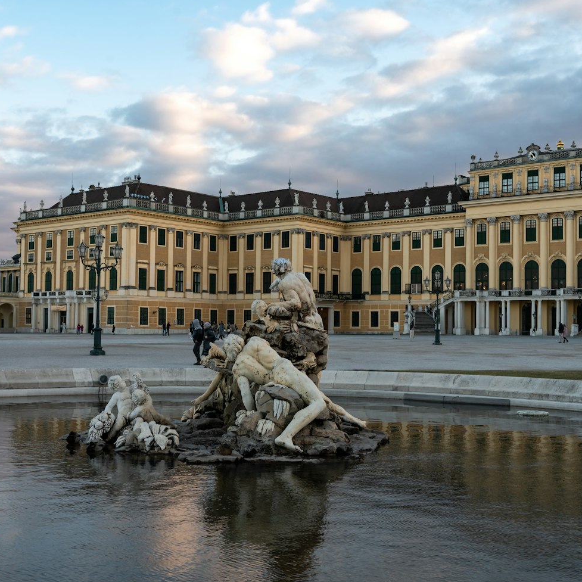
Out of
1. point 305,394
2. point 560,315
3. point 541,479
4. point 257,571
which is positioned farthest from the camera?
point 560,315

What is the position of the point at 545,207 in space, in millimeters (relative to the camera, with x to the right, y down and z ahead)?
(22916, -7547, 74392)

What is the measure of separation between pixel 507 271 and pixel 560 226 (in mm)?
6258

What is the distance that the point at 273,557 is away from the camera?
5.77 meters

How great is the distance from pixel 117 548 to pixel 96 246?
1140 inches

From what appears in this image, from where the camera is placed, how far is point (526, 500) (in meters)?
7.62

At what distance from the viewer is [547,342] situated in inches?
2039

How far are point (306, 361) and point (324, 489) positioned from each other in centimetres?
351

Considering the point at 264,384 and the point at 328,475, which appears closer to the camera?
the point at 328,475

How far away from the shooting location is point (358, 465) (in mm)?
9462

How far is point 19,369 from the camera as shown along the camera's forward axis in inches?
758

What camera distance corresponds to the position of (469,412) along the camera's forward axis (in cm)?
1444

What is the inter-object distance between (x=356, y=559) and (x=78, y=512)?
2.58 m

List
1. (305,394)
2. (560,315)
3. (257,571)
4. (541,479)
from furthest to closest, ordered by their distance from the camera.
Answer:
(560,315)
(305,394)
(541,479)
(257,571)

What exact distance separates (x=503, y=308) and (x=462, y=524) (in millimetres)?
69389

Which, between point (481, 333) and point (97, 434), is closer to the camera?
point (97, 434)

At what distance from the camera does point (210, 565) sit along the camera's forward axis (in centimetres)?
560

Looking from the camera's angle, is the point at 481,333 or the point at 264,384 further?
the point at 481,333

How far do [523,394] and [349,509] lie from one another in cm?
941

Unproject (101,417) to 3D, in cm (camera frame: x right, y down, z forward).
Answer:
(-240, 161, 1048)

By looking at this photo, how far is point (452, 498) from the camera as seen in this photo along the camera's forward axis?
7.69 metres

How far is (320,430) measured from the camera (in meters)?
10.4

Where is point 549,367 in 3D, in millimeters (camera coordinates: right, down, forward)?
(7616, 2247, 24365)
